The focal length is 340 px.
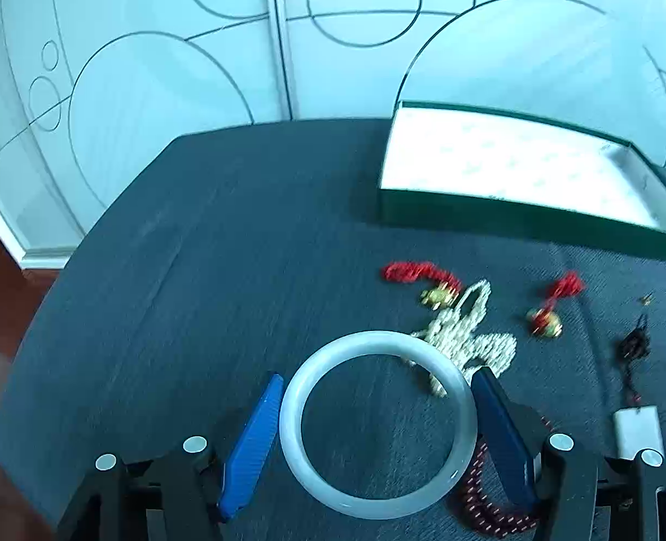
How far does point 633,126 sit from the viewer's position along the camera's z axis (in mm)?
335

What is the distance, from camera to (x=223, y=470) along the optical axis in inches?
2.53

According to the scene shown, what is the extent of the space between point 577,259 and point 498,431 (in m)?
0.21

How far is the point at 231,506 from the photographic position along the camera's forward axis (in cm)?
5.8

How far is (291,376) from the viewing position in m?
0.18

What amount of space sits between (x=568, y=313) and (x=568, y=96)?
381mm

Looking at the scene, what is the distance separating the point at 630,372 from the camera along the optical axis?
0.14 meters

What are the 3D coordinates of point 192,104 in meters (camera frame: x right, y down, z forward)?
(-0.249, -0.284, 0.489)

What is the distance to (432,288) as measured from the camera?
21.3 centimetres

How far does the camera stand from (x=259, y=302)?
0.23 m

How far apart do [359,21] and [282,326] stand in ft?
1.33

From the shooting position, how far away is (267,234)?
0.27 metres

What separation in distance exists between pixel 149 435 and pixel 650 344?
1.116ft

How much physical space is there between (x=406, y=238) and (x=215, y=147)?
0.32m

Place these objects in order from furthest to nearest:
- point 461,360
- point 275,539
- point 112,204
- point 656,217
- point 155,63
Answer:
point 155,63 > point 112,204 > point 656,217 > point 461,360 > point 275,539

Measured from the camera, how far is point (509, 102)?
39.2 centimetres

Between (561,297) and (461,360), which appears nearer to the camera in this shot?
(461,360)

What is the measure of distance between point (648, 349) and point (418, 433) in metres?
0.17

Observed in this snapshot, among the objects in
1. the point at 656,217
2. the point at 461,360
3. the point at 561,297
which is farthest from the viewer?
the point at 656,217

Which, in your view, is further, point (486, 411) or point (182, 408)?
point (182, 408)

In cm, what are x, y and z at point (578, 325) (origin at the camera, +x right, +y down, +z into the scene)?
(16.0, 3.4, 17.5)

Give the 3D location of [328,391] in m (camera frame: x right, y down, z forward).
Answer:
(-0.003, 0.065, 0.174)

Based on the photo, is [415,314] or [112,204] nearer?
[415,314]
